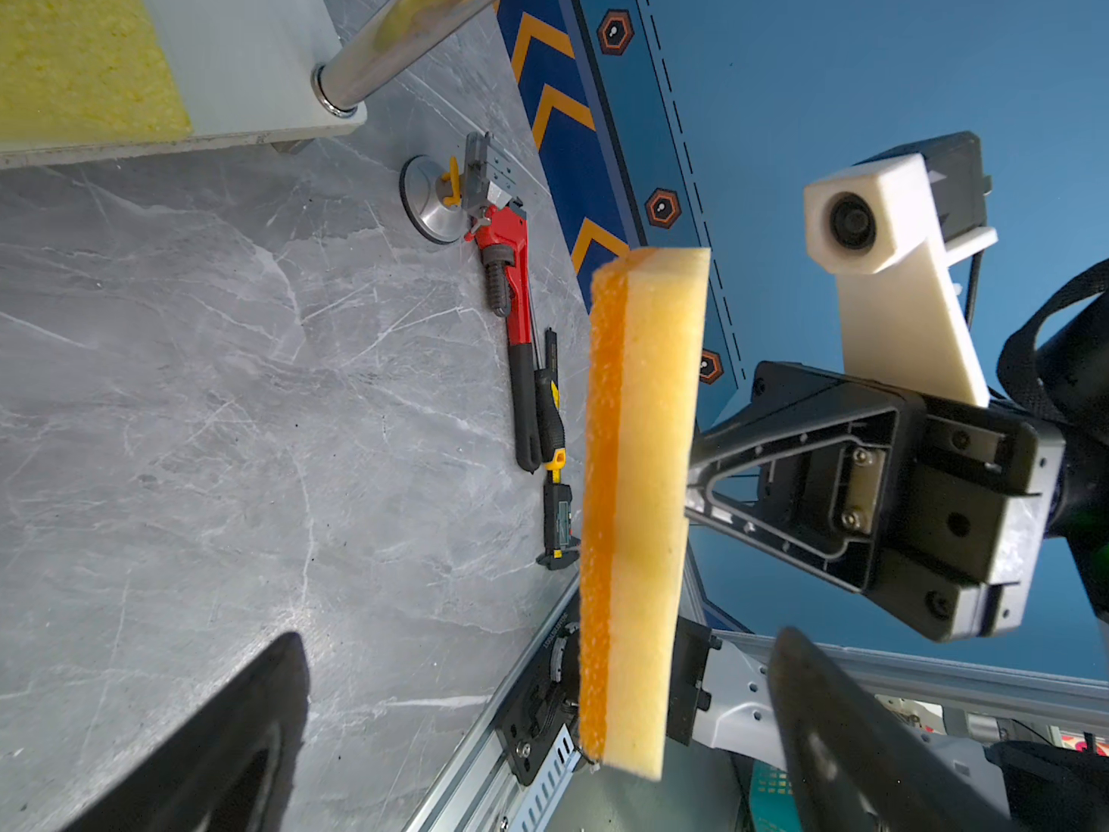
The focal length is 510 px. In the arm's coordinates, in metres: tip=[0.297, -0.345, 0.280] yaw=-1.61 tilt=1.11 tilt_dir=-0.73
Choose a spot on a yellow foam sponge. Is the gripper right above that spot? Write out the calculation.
Yellow foam sponge: at (646, 319)
Where the gripper would land: (102, 587)
Gap right in the picture ~ 0.001 m
Gap up in the picture ~ 0.058 m
Picture right, in the arm's axes = (cos(yaw), sin(yaw)) = (cos(-1.61), sin(-1.61)) = (-0.039, -0.999)
Picture up, in the arm's axes = (-sin(yaw), cos(yaw)) = (0.999, -0.039)
Move = gap right * picture right + gap up * picture up = 0.001 * (-0.039, -0.999) + 0.058 * (0.999, -0.039) = (0.058, -0.003) m
New position = tip + move = (0.297, -0.345) + (0.058, -0.003) = (0.355, -0.348) m
Distance to move = sqrt(0.058**2 + (-0.003)**2) = 0.058 m
Lined up (within 0.02 m)? 0.058 >= 0.02, so no
